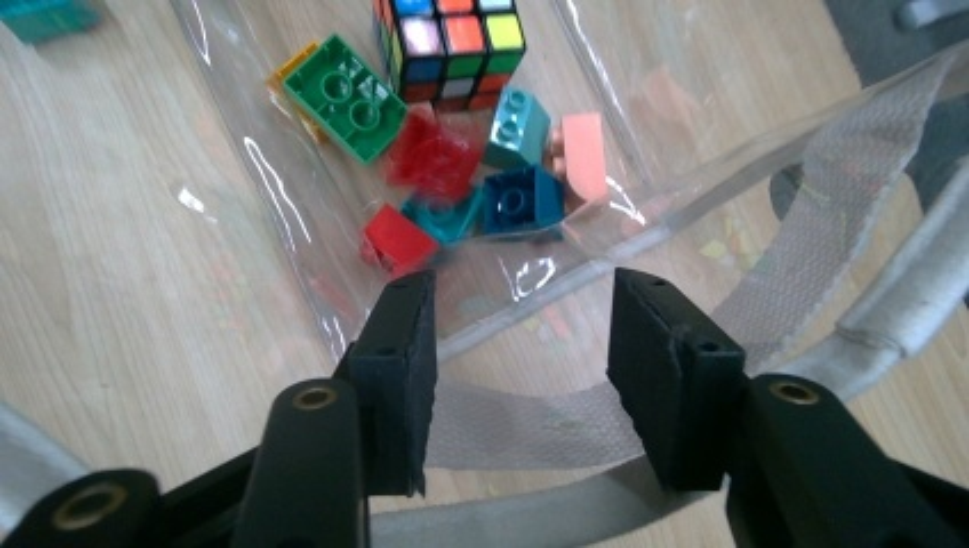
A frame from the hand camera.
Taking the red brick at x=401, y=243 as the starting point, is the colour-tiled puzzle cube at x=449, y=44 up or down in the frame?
Up.

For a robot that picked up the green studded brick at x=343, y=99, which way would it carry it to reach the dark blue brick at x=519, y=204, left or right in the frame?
Right.

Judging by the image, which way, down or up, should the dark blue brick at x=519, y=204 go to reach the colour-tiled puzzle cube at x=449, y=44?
Up.

